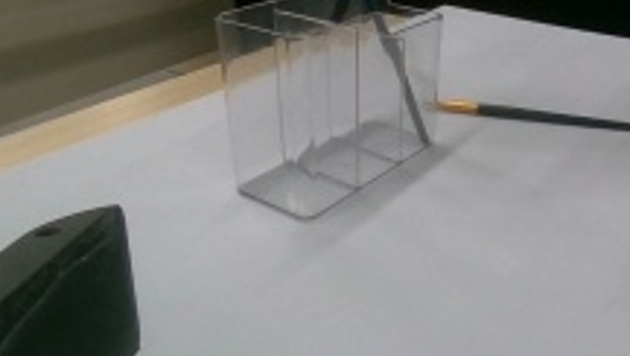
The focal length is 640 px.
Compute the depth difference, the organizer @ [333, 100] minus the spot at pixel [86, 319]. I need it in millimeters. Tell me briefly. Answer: Something like 237 millimetres.
